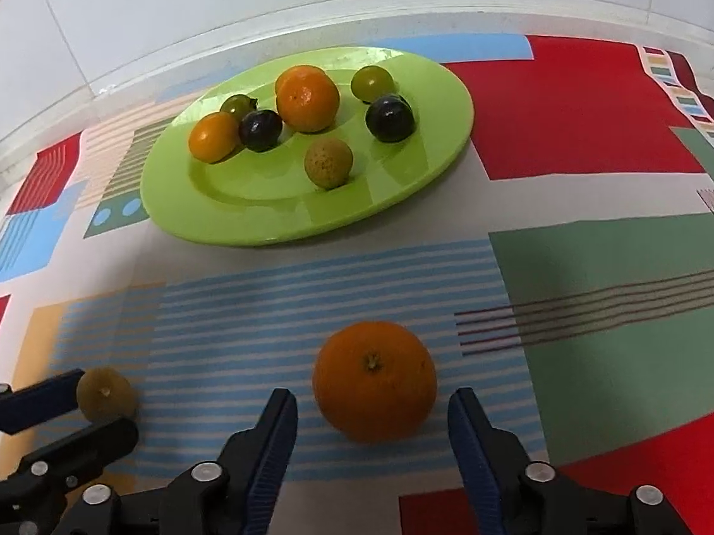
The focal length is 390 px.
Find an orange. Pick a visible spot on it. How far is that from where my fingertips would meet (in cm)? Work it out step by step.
Where the fingertips would meet: pixel (375, 400), depth ≈ 12.9 cm
Orange: pixel (375, 380), depth ≈ 11.3 cm
Forward = object depth − fingertip depth = 11.3 − 12.9 = -1.6 cm
Right of the fingertips ≈ 0.0 cm
Down from the fingertips ≈ -1.1 cm
Total distance = √(forward² + right² + down²) = √((-1.6)² + 0.0² + (-1.1)²) = 1.9 cm
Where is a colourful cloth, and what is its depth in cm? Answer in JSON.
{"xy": [620, 301], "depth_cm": 14.9}
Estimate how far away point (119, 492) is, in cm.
12.6
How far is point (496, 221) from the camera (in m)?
0.18
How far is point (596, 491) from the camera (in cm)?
7.1
